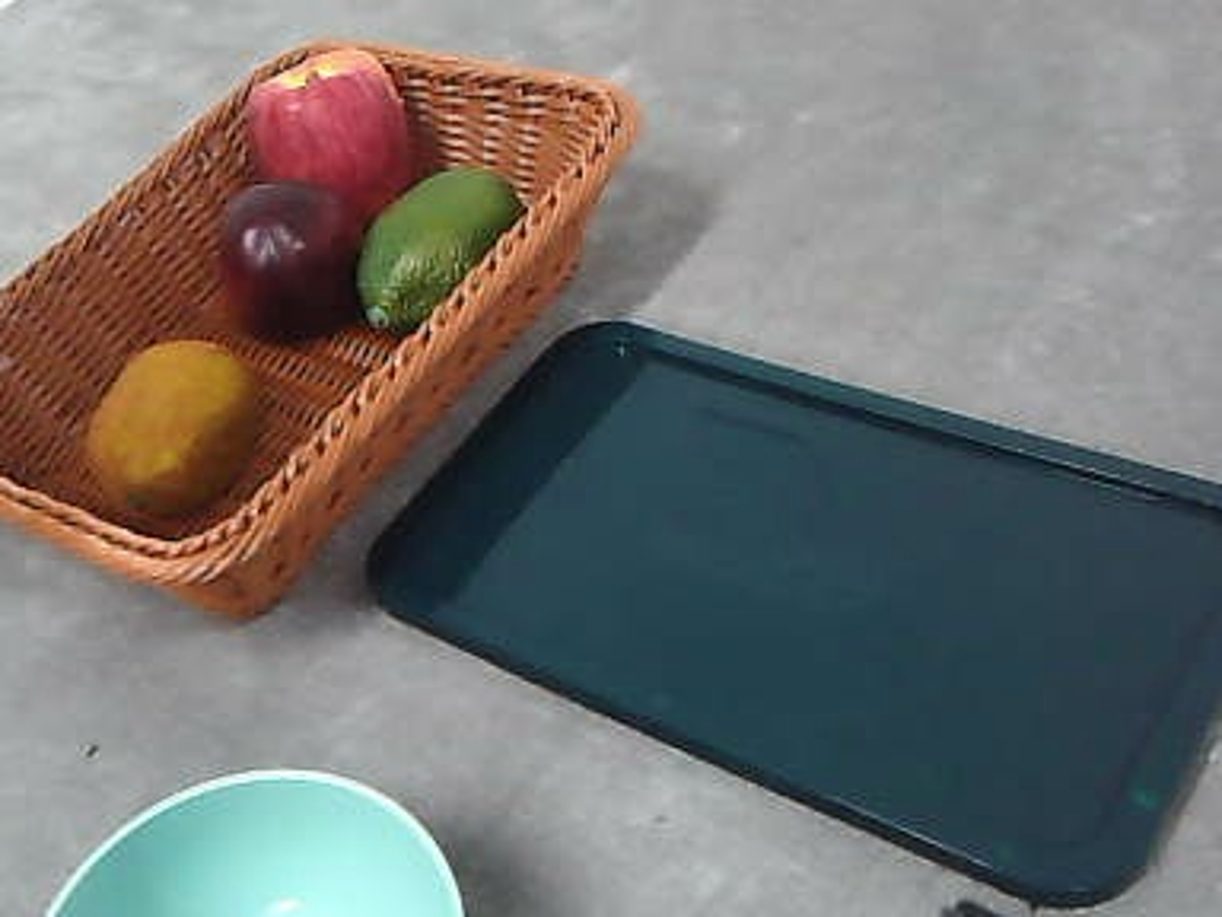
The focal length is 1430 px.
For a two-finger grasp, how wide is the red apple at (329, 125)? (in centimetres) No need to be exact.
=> around 6 centimetres
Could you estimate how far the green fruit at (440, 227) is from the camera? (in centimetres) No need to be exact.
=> around 55 centimetres
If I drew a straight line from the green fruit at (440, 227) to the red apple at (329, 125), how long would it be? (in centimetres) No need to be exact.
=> around 8 centimetres
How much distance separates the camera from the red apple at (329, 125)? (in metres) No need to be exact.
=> around 0.59 metres
